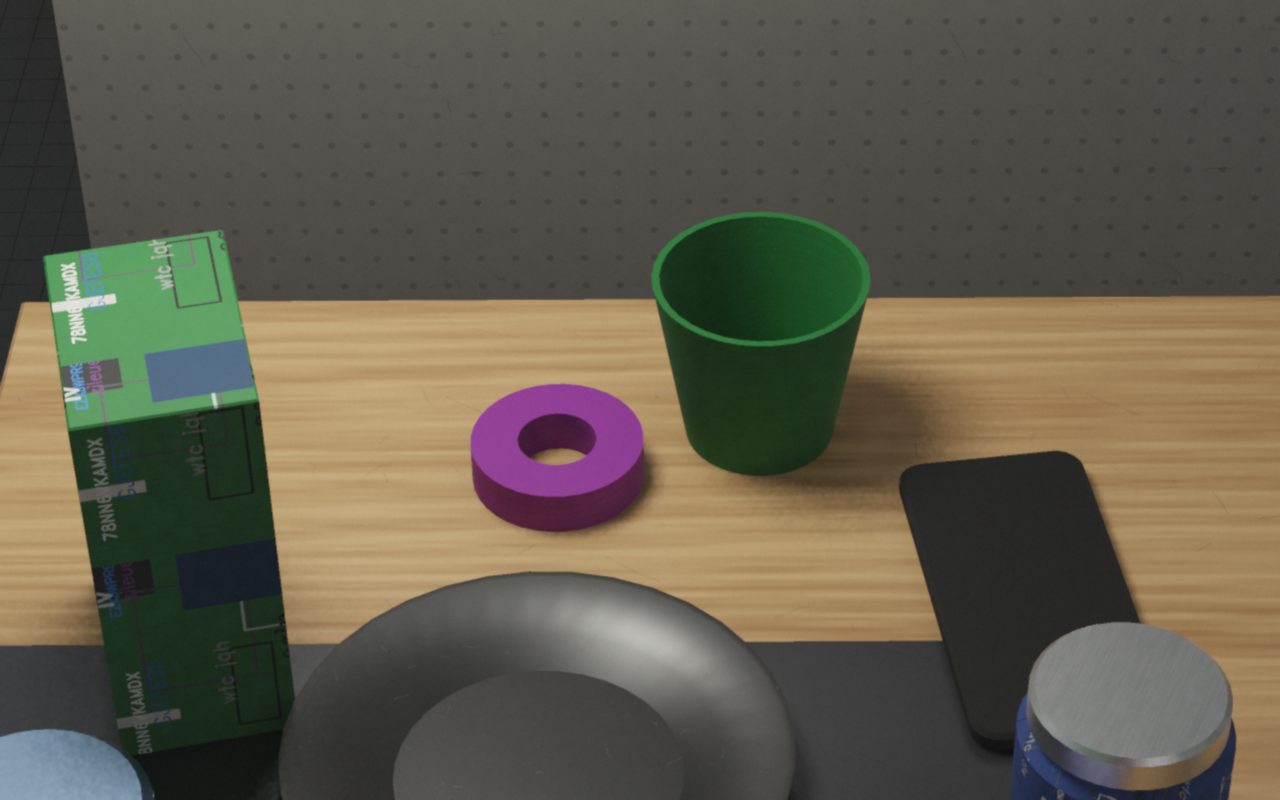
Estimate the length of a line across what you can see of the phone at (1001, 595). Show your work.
True span ≈ 7.8 cm
Edge pixels: (935, 615), (1117, 561)
Span in the image = sqrt((1117 - 935)^2 + (615 - 561)^2) = 190 px
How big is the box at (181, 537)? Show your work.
True span ≈ 18.8 cm
Edge pixels: (138, 242), (211, 741)
Span in the image = sqrt((211 - 138)^2 + (741 - 242)^2) = 504 px
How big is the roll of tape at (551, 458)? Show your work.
True span ≈ 6.9 cm
Edge pixels: (471, 458), (643, 458)
Span in the image = 643 - 471 = 172 px
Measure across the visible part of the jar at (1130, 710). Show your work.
True span ≈ 7.1 cm
Edge pixels: (1018, 710), (1232, 710)
Span in the image = 1232 - 1018 = 214 px
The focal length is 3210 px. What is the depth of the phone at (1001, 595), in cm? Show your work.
Distance from the camera = focal length * true span / span in the image = 3210 * 7.8 / 190 = 131.8 cm
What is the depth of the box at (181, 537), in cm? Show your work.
Distance from the camera = focal length * true span / span in the image = 3210 * 18.8 / 504 = 119.7 cm
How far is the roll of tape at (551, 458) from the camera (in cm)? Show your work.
Distance from the camera = focal length * true span / span in the image = 3210 * 6.9 / 172 = 128.8 cm
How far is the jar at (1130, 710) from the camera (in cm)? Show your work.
Distance from the camera = focal length * true span / span in the image = 3210 * 7.1 / 214 = 106.5 cm
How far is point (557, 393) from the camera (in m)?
1.325
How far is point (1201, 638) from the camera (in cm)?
123.6
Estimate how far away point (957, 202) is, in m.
1.601
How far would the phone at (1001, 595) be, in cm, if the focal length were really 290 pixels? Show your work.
Distance from the camera = focal length * true span / span in the image = 290 * 7.8 / 190 = 11.9 cm
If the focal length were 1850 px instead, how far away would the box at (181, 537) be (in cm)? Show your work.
Distance from the camera = focal length * true span / span in the image = 1850 * 18.8 / 504 = 69.0 cm
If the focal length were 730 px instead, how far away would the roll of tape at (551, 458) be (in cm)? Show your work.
Distance from the camera = focal length * true span / span in the image = 730 * 6.9 / 172 = 29.3 cm
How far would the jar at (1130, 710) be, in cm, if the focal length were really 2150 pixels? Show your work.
Distance from the camera = focal length * true span / span in the image = 2150 * 7.1 / 214 = 71.3 cm
